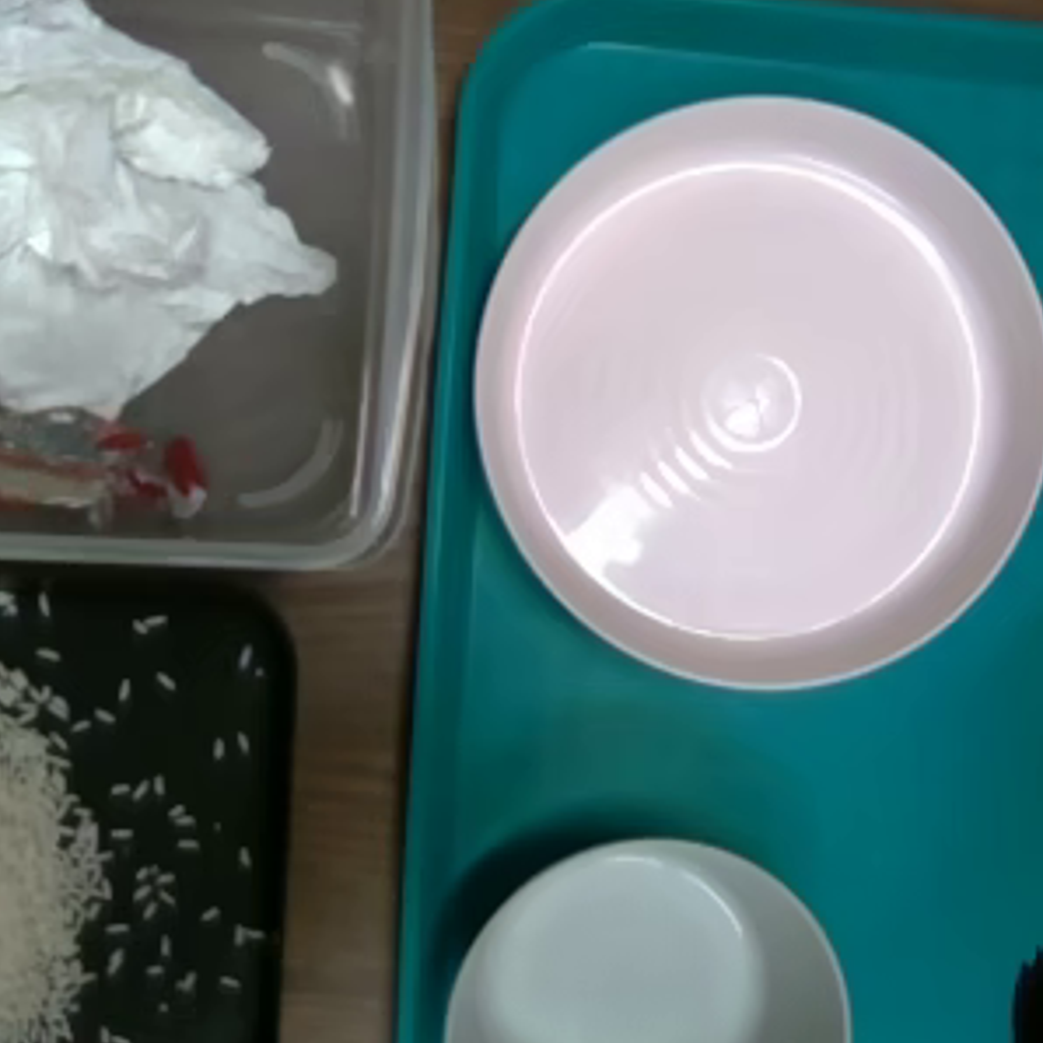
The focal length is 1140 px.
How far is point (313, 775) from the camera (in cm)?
37.1
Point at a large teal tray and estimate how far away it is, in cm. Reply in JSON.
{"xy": [960, 792], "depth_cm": 38.8}
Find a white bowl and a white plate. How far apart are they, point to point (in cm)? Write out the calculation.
White bowl: pixel (652, 999), depth ≈ 37.6 cm
White plate: pixel (768, 341), depth ≈ 37.7 cm
Gap in the image plane ≈ 22.1 cm
Depth gap = 37.7 − 37.6 = 0.1 cm
Distance = √(gap in the image plane² + depth gap²) = √(22.1² + 0.1²) = 22.1 cm
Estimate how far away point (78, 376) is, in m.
0.33
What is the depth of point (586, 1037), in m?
0.37
